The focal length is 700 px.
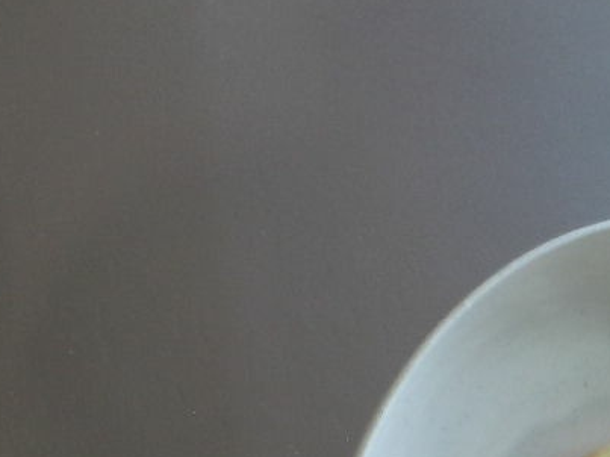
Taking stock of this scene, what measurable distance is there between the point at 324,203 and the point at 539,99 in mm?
129

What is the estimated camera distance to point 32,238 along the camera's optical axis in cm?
25.9

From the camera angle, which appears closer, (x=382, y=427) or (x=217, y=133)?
(x=382, y=427)

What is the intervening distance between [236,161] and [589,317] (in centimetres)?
15.4

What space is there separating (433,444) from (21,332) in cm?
15.6

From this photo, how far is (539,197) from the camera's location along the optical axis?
344 mm

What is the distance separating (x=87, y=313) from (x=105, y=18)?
11.9cm

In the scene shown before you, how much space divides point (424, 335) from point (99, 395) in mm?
140

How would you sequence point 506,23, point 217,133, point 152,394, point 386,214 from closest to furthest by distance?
1. point 152,394
2. point 217,133
3. point 386,214
4. point 506,23

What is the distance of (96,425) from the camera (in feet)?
0.831

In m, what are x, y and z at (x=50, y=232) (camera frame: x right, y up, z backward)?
(-0.096, -0.001, -0.262)

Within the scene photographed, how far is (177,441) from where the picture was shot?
0.861 ft

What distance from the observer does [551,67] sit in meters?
0.362

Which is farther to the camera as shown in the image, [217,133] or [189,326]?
[217,133]

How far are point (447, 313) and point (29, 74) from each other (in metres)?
0.200

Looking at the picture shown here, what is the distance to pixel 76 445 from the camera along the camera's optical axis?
9.82 inches

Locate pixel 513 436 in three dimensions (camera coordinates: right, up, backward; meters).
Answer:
(0.056, -0.056, -0.187)

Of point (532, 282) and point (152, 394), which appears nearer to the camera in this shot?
point (532, 282)

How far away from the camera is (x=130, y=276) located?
269mm

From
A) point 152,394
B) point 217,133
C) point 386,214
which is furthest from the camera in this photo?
point 386,214

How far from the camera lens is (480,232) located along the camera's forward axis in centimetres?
32.9

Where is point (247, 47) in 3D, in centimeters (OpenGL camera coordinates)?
(-2.5, 7.7, -30.6)

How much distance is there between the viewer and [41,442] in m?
0.246
